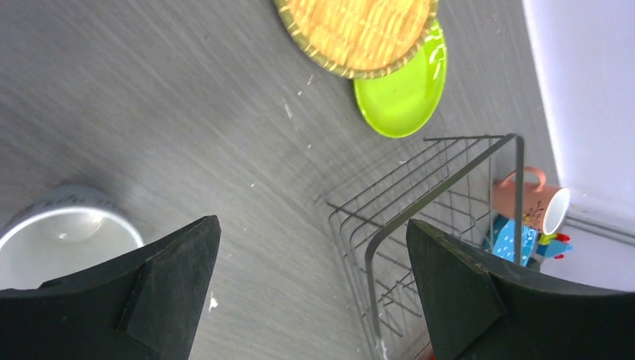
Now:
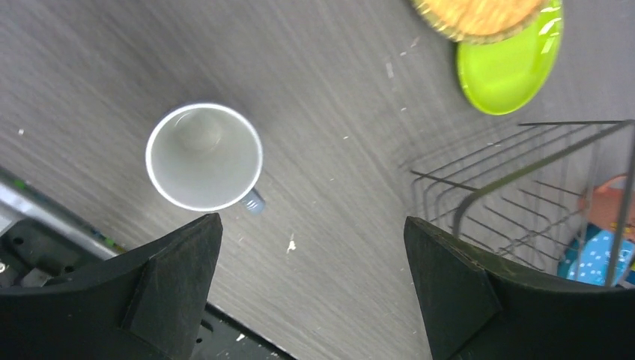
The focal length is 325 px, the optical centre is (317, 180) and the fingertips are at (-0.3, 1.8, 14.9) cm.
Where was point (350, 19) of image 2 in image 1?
[236, 67]
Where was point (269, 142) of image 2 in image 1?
[166, 207]
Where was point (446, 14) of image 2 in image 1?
[335, 53]
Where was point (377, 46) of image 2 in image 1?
[271, 89]
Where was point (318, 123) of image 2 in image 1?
[219, 176]
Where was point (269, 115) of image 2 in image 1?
[161, 179]
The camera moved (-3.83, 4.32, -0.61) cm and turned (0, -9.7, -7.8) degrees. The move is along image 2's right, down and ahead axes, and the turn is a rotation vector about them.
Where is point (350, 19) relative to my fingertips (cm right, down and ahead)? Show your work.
In image 1: (236, 67)
Lens distortion: small
Without the rotation = (236, 67) rotated by (0, 9.7, 7.8) degrees = (308, 64)
Disparity in y = 64 - 19 = 45 px
Pixels from centre = 64 - 180 = -116 px
Depth = (focal length × move down - pixels from centre × move ahead) / disparity = (325 × 4.32 - (-116) × (-0.61)) / 45 = (1404 - 70.76) / 45 = 1333.24 / 45 = 29.6 cm
Right of the camera = (x - centre x) × depth / focal length = (350 - 317) × 29.6 / 325 = 3.0 cm
Down from the camera = (y - centre y) × depth / focal length = (19 - 180) × 29.6 / 325 = -14.7 cm
From the fingertips = (right, down, depth) - fingertips = (3.0, -14.7, 29.6) - (-0.3, 1.8, 14.9) = (3.3, -16.5, 14.7) cm
Is that point where the fingertips would close? no
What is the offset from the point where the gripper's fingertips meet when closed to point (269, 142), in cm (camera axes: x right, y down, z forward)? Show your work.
In image 1: (166, 207)
Lens distortion: small
Without the rotation = (166, 207) rotated by (0, 9.7, 7.8) degrees = (226, 189)
Disparity in y = 189 - 142 = 47 px
Pixels from centre = 189 - 180 = 9 px
Depth = (focal length × move down - pixels from centre × move ahead) / disparity = (325 × 4.32 - 9 × (-0.61)) / 47 = (1404 - (-5.49)) / 47 = 1409.49 / 47 = 30.0 cm
Right of the camera = (x - centre x) × depth / focal length = (269 - 317) × 30.0 / 325 = -4.4 cm
Down from the camera = (y - centre y) × depth / focal length = (142 - 180) × 30.0 / 325 = -3.5 cm
From the fingertips = (right, down, depth) - fingertips = (-4.4, -3.5, 30.0) - (-0.3, 1.8, 14.9) = (-4.1, -5.3, 15.1) cm
Is that point where the fingertips would close? no
